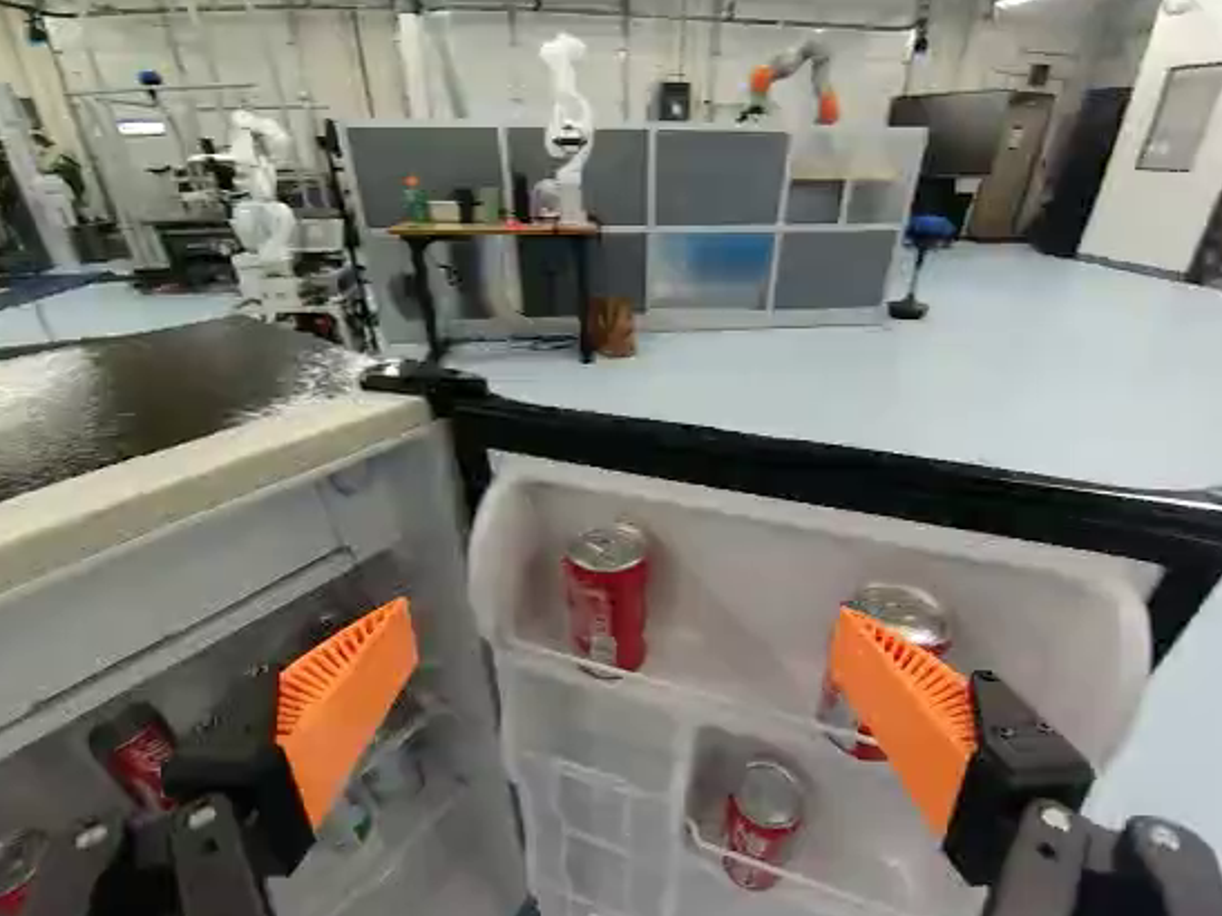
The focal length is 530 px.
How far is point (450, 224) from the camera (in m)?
2.852
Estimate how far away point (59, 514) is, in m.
0.249
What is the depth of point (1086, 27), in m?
6.923
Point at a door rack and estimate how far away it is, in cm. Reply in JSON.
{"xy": [564, 711], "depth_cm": 44.4}
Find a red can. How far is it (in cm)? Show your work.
Pixel: (608, 597)
Edge pixels: (604, 528), (604, 662)
Span in the image = 662 - 528 = 134 px
Actual span ≈ 9.7 cm
Depth = focal length · actual span / span in the image = 530 · 9.7 / 134 = 38.4 cm
